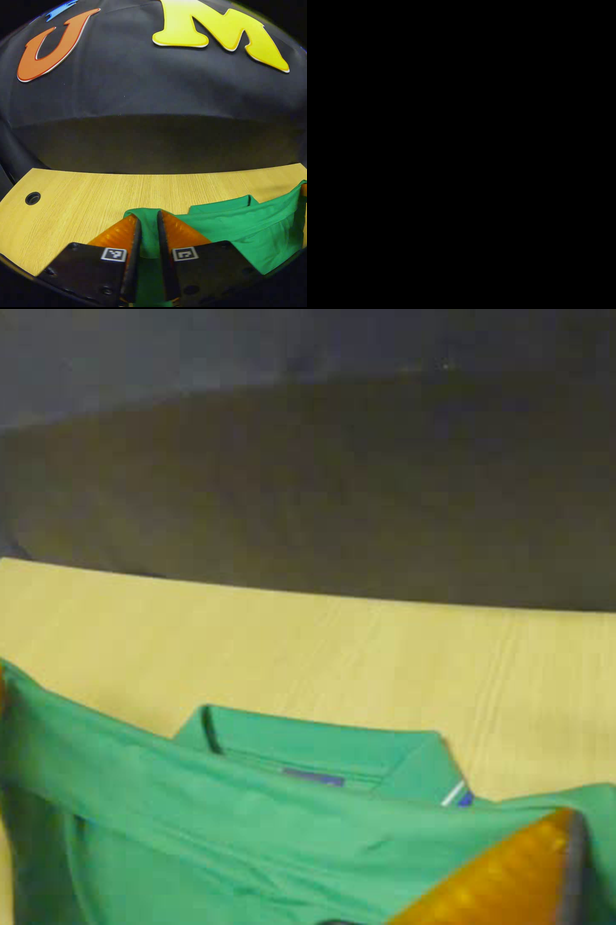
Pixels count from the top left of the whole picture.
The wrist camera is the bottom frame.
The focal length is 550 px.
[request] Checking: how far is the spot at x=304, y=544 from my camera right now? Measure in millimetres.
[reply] 348 millimetres
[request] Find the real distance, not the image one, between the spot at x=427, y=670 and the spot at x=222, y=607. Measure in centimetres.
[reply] 18.3 centimetres
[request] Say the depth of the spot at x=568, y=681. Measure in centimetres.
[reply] 25.9 centimetres
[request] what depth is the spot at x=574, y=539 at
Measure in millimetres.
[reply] 250 millimetres
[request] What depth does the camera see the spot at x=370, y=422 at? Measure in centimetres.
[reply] 24.8 centimetres
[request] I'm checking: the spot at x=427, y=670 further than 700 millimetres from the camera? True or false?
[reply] false
